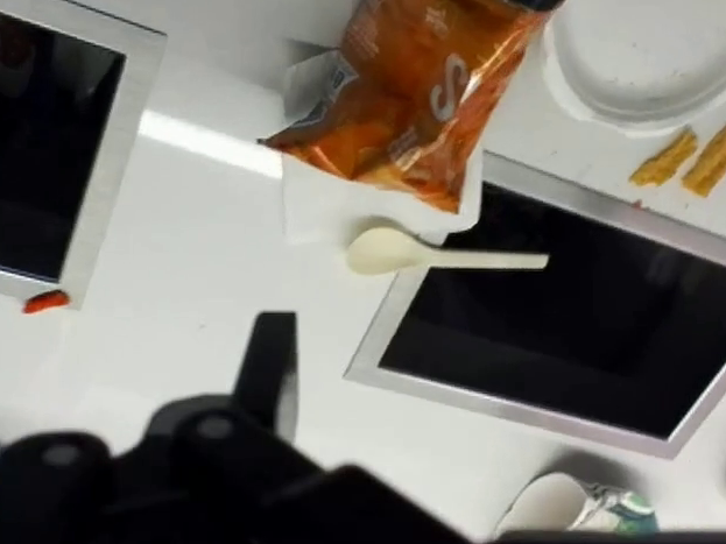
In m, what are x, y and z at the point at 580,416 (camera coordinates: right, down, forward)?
(0.164, 0.109, 0.646)

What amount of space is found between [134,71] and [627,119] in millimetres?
287

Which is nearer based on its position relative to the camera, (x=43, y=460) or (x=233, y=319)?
(x=43, y=460)

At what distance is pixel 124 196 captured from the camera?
501 millimetres

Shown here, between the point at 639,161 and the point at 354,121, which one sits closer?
the point at 354,121

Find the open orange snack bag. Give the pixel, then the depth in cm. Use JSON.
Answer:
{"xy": [428, 58], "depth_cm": 40.8}

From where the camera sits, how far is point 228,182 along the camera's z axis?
1.657 ft

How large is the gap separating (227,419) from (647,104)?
1.498 feet

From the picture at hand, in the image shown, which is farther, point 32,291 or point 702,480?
point 702,480

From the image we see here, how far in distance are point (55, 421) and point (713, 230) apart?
1.509 feet

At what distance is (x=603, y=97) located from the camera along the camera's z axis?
1.665 ft

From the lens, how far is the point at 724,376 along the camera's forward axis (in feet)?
2.11

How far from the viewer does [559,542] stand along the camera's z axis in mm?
98

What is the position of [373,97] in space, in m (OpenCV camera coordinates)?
(0.005, -0.090, 0.437)

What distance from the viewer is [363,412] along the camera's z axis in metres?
0.61

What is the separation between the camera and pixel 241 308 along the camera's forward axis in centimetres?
55.2

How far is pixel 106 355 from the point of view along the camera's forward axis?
1.827 feet

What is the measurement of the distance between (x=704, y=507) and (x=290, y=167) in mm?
475
